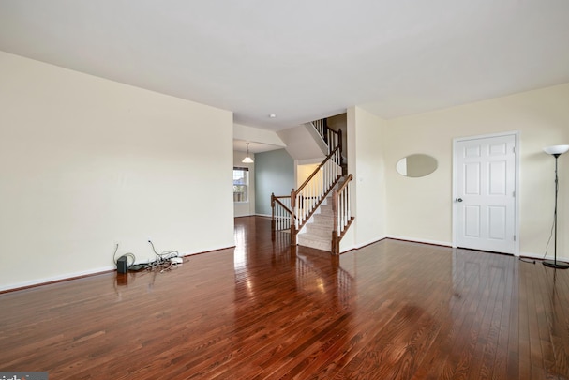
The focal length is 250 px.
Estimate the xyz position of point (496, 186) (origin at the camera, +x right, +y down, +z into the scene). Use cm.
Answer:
(393, -7, 464)

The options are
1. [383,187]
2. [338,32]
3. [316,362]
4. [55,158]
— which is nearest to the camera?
[316,362]

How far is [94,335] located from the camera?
2119 mm

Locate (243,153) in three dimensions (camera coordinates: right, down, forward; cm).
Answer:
(-179, -158, 1080)

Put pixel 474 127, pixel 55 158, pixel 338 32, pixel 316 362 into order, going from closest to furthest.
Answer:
pixel 316 362, pixel 338 32, pixel 55 158, pixel 474 127

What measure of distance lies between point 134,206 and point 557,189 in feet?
22.3

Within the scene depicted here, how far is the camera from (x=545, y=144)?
4190 millimetres

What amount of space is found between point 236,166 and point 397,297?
874 centimetres

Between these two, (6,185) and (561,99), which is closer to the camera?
(6,185)

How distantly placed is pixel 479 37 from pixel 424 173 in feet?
10.7

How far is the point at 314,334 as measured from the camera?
2.11 metres

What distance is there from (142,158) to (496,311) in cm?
502

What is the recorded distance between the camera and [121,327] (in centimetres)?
224

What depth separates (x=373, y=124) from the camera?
562cm

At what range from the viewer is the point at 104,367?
5.67 ft

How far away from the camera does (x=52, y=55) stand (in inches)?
120

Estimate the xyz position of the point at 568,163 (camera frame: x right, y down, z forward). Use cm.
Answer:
(450, -42, 397)

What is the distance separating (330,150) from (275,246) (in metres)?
3.35

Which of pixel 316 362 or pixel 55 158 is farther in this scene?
pixel 55 158

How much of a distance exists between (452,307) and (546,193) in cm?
326

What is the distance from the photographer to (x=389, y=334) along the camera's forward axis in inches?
83.2

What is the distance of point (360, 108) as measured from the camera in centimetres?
508

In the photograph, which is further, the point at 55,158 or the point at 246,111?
the point at 246,111
